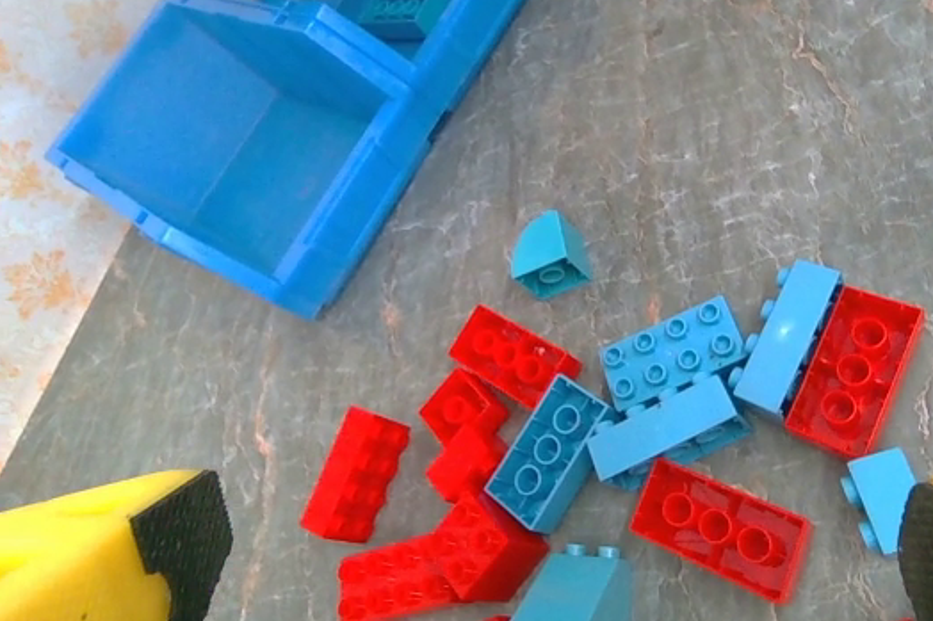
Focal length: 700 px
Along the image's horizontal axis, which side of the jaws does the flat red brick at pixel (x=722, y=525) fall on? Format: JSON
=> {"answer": "right"}
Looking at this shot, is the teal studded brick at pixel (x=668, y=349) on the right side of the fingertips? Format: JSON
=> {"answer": true}
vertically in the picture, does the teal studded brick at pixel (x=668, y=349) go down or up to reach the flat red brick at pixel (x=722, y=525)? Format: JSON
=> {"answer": "down"}
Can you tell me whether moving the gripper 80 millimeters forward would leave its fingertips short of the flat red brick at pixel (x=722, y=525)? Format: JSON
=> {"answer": true}
